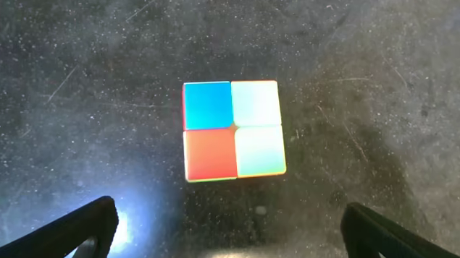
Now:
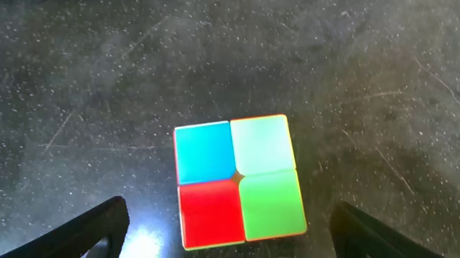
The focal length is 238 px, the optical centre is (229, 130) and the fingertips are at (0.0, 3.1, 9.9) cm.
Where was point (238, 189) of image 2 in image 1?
[234, 137]
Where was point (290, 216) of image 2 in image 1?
[273, 160]
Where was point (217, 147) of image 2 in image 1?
[219, 101]
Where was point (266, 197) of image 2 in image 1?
[256, 144]
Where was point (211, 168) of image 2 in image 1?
[212, 118]
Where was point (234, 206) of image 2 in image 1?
[230, 149]
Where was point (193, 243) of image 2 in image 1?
[196, 176]
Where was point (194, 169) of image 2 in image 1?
[199, 118]
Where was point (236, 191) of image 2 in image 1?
[232, 138]
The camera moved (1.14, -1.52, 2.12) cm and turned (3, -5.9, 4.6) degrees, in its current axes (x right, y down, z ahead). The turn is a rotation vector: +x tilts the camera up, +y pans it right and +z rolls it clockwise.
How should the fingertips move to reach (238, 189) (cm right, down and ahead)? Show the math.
Same point in image 1: (234, 137)
Lens distortion: small
With the camera's turn undone = (234, 137) rotated by (-3, 5.9, -4.6) degrees = (260, 148)
Shift in y = 148 - 189 = -41 px
Pixels from centre = 148 - 130 = 18 px
Depth = (focal length · move down - pixels from centre · move ahead) / shift = (238 · (-1.52) - 18 · 2.12) / (-41) = (-361.76 - 38.16) / (-41) = -399.92 / (-41) = 9.8 cm
Right of the camera = (x - centre x) · depth / focal length = (238 - 229) · 9.8 / 238 = 0.4 cm
Down from the camera = (y - centre y) · depth / focal length = (189 - 130) · 9.8 / 238 = 2.4 cm
From the fingertips = (right, down, depth) - fingertips = (0.4, 2.4, 9.8) - (0.0, 3.1, 9.9) = (0.4, -0.7, -0.1) cm
If I closed now, would that point be between the fingertips? yes
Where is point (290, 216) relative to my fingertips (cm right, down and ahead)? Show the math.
Same point in image 1: (273, 160)
Lens distortion: small
With the camera's turn undone = (273, 160) rotated by (-3, 5.9, -4.6) degrees = (302, 169)
Shift in y = 169 - 216 = -47 px
Pixels from centre = 169 - 130 = 39 px
Depth = (focal length · move down - pixels from centre · move ahead) / shift = (238 · (-1.52) - 39 · 2.12) / (-47) = (-361.76 - 82.68) / (-47) = -444.44 / (-47) = 9.5 cm
Right of the camera = (x - centre x) · depth / focal length = (290 - 229) · 9.5 / 238 = 2.4 cm
Down from the camera = (y - centre y) · depth / focal length = (216 - 130) · 9.5 / 238 = 3.4 cm
From the fingertips = (right, down, depth) - fingertips = (2.4, 3.4, 9.5) - (0.0, 3.1, 9.9) = (2.4, 0.3, -0.4) cm
If I closed now, would that point be between the fingertips? maybe
